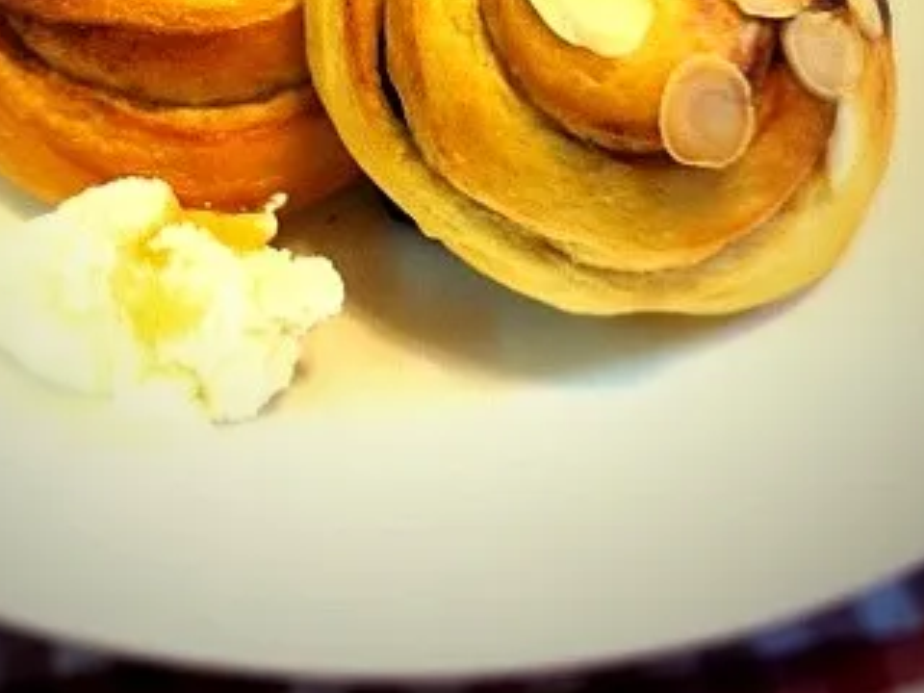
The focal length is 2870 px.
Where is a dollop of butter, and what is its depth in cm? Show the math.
Position in the image: (163, 301)
Opposite edges: (4, 287), (336, 313)
Size in the image = sqrt((336 - 4)**2 + (313 - 287)**2) = 333 px
Actual size ~ 5.0 cm
Depth = focal length * actual size / size in the image = 2870 * 5.0 / 333 = 43.1 cm
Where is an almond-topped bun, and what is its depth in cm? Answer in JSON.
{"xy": [602, 33], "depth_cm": 42.6}
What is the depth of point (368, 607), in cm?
40.3
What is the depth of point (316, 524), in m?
0.415
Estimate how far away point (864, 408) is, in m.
0.429
